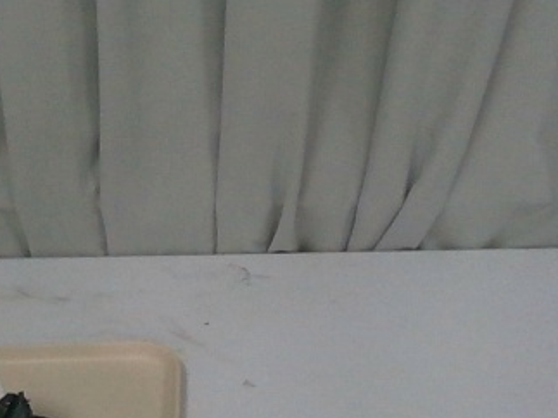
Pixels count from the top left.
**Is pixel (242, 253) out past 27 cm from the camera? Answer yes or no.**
yes

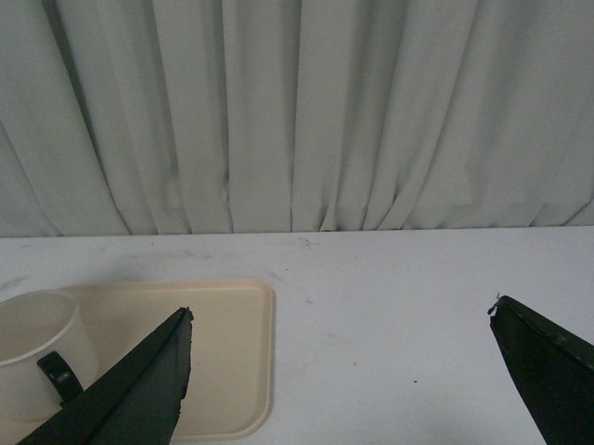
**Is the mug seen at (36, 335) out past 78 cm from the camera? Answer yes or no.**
no

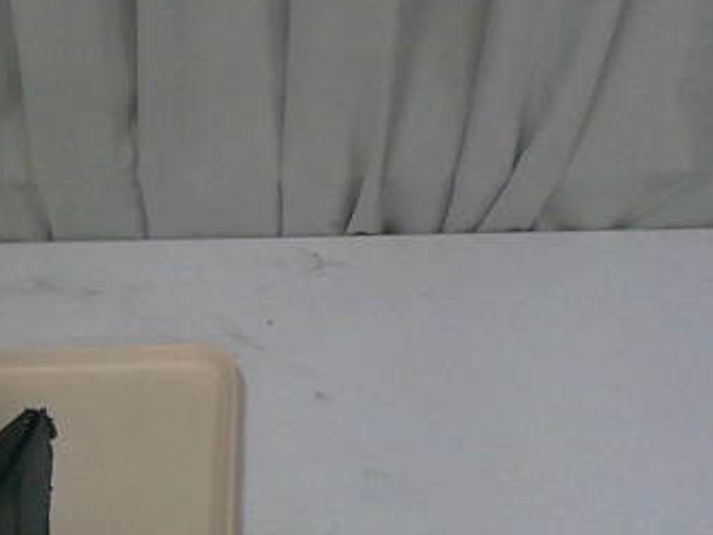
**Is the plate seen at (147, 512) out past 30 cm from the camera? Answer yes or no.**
yes

